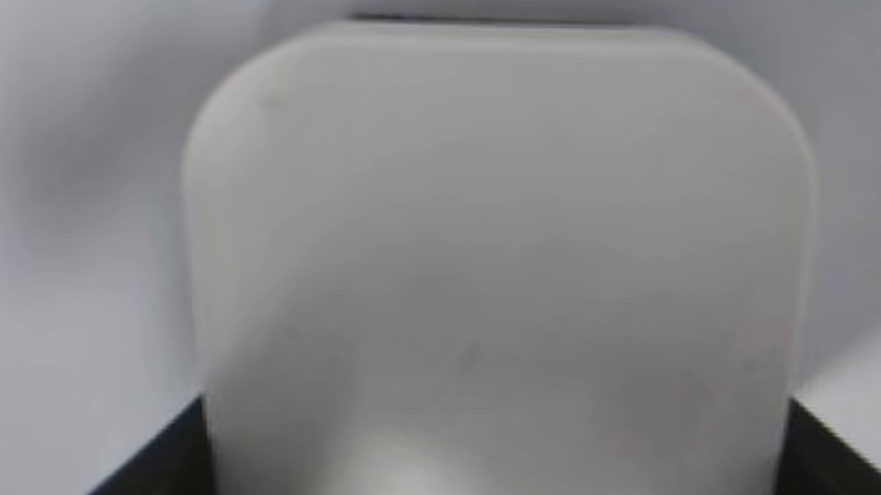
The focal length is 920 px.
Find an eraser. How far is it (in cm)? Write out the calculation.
Position in the image: (494, 320)
Opposite edges: (204, 376), (789, 376)
Size in the image = 789 - 204 = 585 px
True size ≈ 6.3 cm
Depth = focal length × true size / size in the image = 920 × 6.3 / 585 = 9.9 cm
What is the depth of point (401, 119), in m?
0.092
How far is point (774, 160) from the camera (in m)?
0.092
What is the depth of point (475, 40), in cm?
9.0
